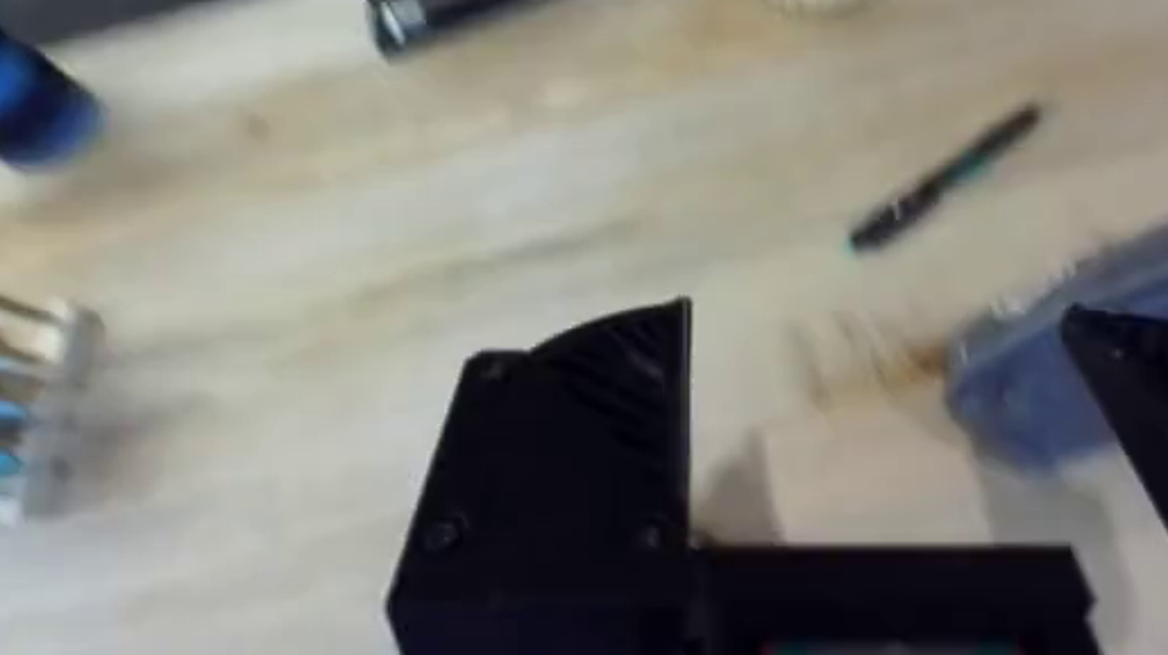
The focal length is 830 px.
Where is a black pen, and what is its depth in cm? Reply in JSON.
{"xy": [892, 220], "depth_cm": 43.8}
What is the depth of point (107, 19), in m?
1.023
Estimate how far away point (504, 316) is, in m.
0.460
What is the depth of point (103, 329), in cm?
50.2
